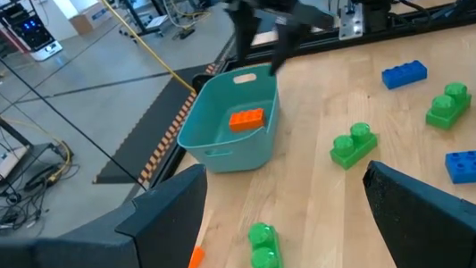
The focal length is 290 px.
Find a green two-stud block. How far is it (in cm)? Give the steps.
Location: (450, 104)
Edge pixels: (432, 124), (465, 87)
Apparent span = sqrt((465 - 432)**2 + (124 - 87)**2) = 50 px
True span ~ 6.6 cm
Depth = focal length * true span / apparent span = 290 * 6.6 / 50 = 38.3 cm
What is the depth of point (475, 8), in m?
0.56
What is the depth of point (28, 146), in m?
2.56
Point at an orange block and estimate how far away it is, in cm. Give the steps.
Location: (246, 120)
Edge pixels: (229, 124), (264, 117)
Apparent span = sqrt((264 - 229)**2 + (124 - 117)**2) = 36 px
True span ~ 6.9 cm
Depth = focal length * true span / apparent span = 290 * 6.9 / 36 = 55.6 cm
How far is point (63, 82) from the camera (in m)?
4.31
